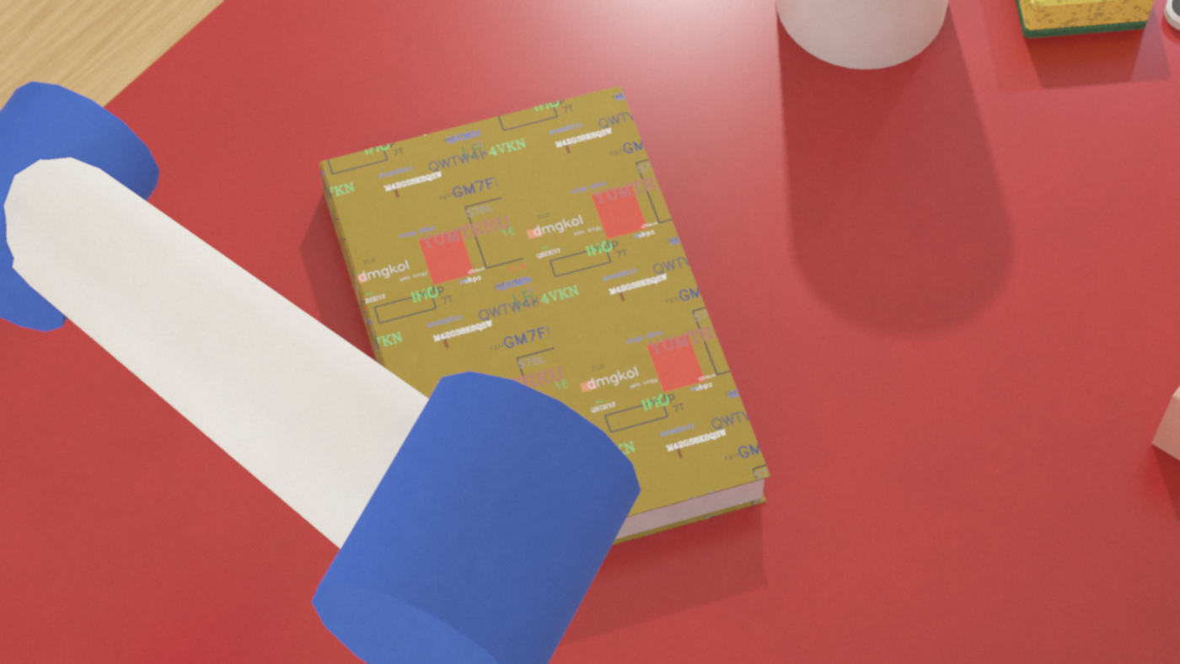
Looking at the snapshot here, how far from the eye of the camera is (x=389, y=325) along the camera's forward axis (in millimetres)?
1176

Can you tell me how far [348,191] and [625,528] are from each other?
20.5cm

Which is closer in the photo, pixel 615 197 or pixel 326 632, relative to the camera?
pixel 326 632

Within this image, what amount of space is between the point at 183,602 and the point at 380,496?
0.49 m

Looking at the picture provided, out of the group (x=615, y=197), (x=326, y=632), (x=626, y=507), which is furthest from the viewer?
(x=615, y=197)

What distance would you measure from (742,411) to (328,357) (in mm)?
434

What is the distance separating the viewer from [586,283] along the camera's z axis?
3.896 ft

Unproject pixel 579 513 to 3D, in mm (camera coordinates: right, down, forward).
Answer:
(-3, 46, 669)

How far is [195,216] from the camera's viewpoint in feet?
4.04

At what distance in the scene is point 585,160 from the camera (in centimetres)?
121.9

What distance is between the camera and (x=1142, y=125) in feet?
4.15

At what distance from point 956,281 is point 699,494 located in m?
0.17

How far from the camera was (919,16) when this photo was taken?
4.105 feet

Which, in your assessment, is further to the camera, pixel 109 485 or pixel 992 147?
pixel 992 147

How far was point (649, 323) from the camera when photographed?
1178 millimetres

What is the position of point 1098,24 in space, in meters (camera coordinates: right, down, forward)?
(0.246, -0.149, 1.282)

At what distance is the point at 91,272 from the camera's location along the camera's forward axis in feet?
2.80
